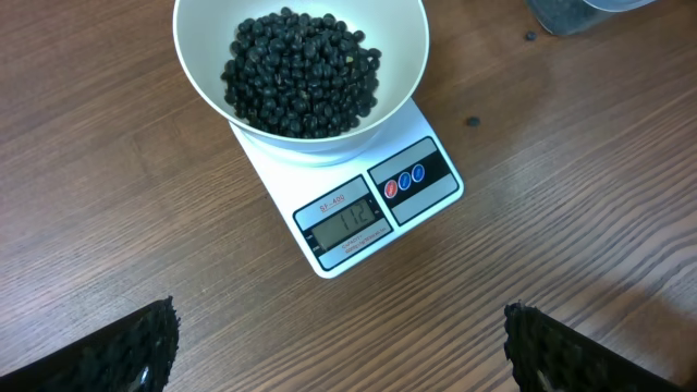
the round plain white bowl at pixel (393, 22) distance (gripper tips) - 25cm
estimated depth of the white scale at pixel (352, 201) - 30cm
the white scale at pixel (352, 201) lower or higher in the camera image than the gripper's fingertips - higher
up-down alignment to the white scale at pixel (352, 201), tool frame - 6cm down
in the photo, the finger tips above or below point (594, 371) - above
